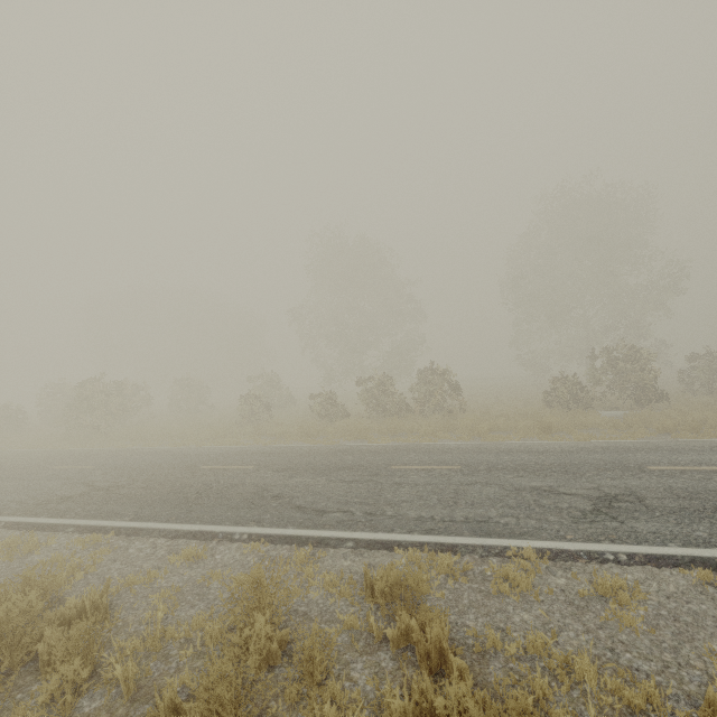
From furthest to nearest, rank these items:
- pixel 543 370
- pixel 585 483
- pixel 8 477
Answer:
pixel 543 370 → pixel 8 477 → pixel 585 483

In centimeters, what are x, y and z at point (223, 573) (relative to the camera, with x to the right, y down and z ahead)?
(-201, 319, 533)

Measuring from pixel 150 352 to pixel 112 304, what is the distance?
28.3ft

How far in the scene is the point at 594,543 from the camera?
522cm

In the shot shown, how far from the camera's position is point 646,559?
191 inches

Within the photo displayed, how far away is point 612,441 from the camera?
11.2m

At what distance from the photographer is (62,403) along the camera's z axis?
2688cm

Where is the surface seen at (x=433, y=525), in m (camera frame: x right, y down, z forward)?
(1.27, 2.85, 6.09)

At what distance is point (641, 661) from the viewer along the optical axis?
3369mm

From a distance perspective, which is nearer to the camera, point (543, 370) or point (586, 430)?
point (586, 430)

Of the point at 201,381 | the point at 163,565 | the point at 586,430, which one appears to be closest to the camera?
the point at 163,565

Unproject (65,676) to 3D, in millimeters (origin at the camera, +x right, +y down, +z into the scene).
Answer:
(-2664, 2888, 3260)

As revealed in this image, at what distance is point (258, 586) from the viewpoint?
4000 millimetres

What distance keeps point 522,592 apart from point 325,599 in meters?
2.49

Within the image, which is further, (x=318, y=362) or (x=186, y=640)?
(x=318, y=362)

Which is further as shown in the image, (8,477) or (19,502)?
(8,477)

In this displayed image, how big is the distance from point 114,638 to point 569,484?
7910 millimetres

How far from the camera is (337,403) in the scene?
19.9 meters

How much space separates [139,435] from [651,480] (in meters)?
21.1

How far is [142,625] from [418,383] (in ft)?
54.3

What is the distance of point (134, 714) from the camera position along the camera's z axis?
3182mm

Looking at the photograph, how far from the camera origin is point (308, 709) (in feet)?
10.0
